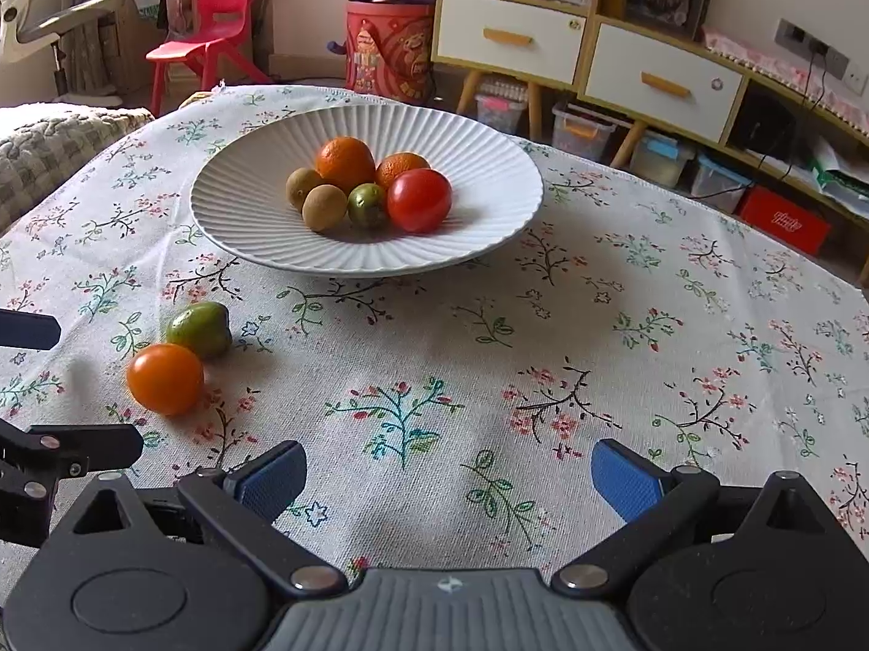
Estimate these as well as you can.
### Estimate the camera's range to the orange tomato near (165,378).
6.3 inches.

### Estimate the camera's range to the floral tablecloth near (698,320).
10.1 inches.

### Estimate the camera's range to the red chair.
42.4 inches.

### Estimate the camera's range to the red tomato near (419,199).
9.3 inches.

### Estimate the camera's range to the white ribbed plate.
11.2 inches.

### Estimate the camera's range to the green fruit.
7.2 inches.

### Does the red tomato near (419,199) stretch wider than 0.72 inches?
Yep.

